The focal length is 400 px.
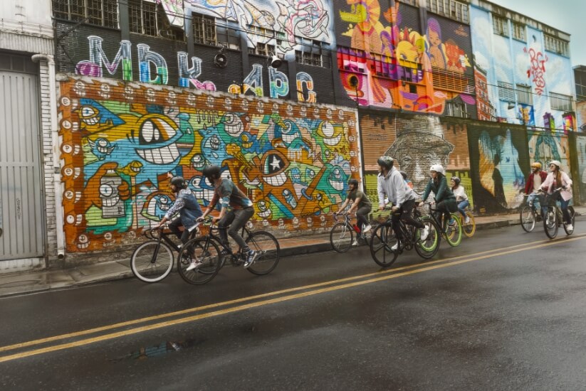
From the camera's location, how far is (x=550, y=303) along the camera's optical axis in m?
4.29

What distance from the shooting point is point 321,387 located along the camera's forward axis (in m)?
2.65

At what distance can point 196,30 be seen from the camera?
1230cm

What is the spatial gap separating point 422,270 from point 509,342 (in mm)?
3149

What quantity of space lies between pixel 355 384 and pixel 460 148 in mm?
17905

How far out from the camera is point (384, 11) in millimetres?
17266

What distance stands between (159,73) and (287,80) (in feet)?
14.4

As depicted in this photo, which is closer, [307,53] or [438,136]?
[307,53]

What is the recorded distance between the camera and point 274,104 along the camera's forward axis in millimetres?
13000

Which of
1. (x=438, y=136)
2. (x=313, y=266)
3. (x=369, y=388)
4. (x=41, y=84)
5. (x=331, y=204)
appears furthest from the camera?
(x=438, y=136)

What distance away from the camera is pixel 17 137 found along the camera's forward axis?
9.16 metres

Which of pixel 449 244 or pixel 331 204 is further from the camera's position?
pixel 331 204

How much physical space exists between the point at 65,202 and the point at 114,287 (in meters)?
3.72

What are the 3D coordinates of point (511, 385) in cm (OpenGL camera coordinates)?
(139, -121, -258)

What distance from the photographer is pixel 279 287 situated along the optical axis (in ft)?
18.9

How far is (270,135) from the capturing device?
42.2 feet

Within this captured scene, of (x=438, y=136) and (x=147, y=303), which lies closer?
(x=147, y=303)

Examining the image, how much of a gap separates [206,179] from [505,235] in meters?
8.49

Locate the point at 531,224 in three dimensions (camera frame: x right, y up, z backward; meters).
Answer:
(6.77, -0.82, -11.48)

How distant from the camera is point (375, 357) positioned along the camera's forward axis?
10.1ft

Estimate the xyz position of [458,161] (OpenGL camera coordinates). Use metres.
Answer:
(7.57, 1.55, -18.55)

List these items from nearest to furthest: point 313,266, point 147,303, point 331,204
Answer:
point 147,303, point 313,266, point 331,204

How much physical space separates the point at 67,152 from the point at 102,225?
1.88 meters
